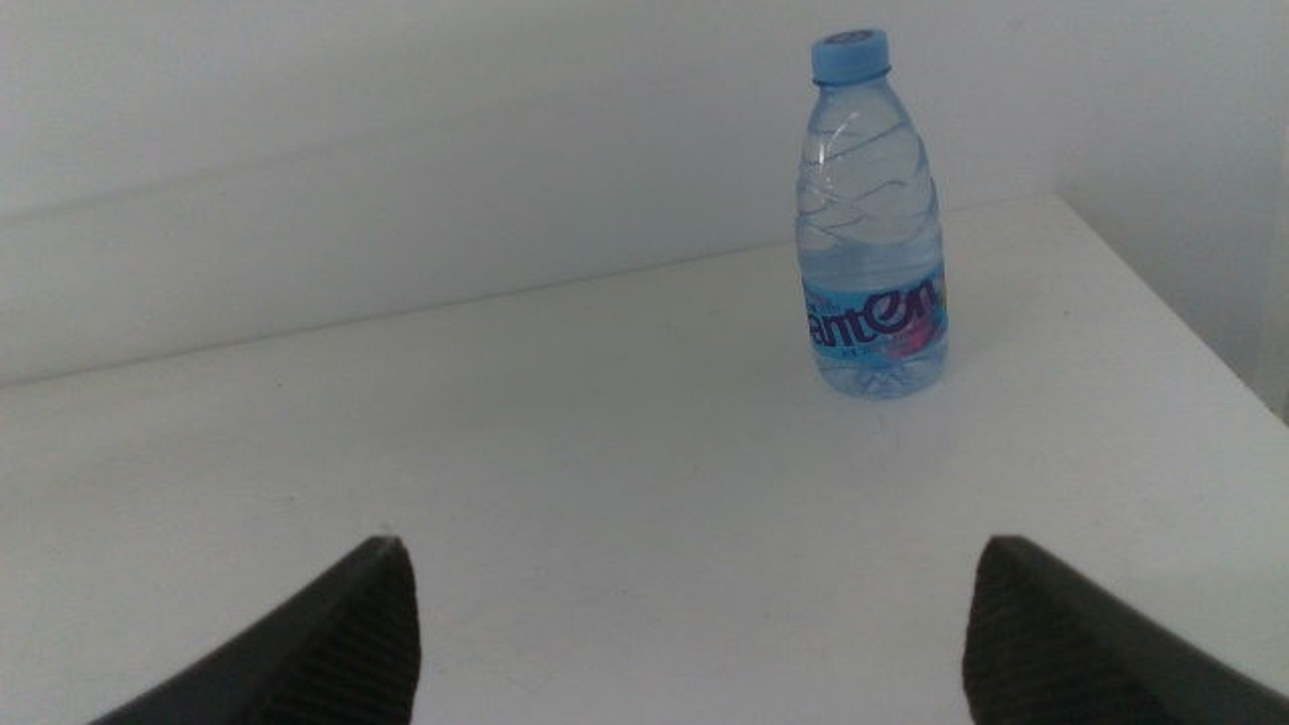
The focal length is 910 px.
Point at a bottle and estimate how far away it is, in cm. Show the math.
Pixel: (871, 248)
Endpoints: (796, 222), (938, 207)
Size in the image = sqrt((938 - 796)**2 + (222 - 207)**2) = 143 px
True size ~ 6.2 cm
Depth = focal length * true size / size in the image = 910 * 6.2 / 143 = 39.5 cm
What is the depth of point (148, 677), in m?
0.378
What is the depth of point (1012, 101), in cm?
57.2
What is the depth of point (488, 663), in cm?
34.7
